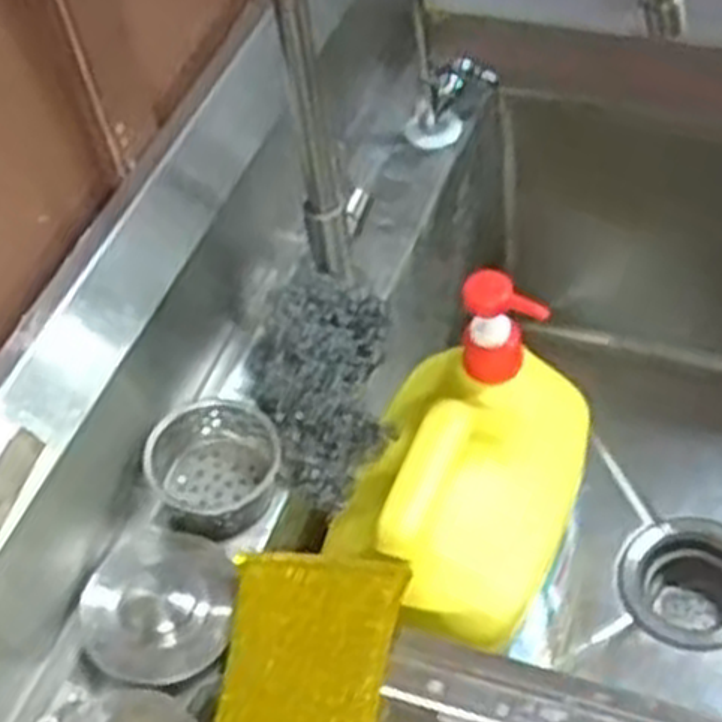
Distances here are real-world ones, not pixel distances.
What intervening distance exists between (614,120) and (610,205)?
0.09 meters

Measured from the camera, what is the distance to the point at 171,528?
69.0cm

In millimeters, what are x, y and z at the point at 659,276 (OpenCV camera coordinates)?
(256, -73, 1006)

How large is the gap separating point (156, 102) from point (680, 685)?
0.55 metres

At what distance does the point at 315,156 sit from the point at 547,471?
243mm

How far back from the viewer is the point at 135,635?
630 millimetres

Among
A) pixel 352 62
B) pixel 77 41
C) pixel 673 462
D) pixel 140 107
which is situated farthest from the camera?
pixel 673 462

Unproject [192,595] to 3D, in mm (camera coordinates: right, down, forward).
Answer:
(-91, 127, 654)

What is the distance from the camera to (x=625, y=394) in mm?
1011

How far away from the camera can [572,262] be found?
1.01 meters

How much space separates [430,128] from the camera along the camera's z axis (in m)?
0.89

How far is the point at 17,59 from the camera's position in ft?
1.99

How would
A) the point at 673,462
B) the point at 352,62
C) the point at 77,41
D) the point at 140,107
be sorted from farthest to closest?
the point at 673,462 > the point at 352,62 > the point at 140,107 > the point at 77,41

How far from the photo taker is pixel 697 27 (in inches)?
36.19

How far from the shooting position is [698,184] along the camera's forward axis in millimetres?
929

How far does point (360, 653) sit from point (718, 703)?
14.64 inches

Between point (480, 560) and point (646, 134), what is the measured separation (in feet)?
1.26

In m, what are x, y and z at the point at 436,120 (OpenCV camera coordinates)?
(0.057, -0.181, 0.888)

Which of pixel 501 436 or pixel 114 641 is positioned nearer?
pixel 114 641

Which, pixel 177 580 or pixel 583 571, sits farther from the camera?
pixel 583 571

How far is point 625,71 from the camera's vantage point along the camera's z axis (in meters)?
0.87

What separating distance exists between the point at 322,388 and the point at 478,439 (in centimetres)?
9.8

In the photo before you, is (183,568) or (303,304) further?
(303,304)
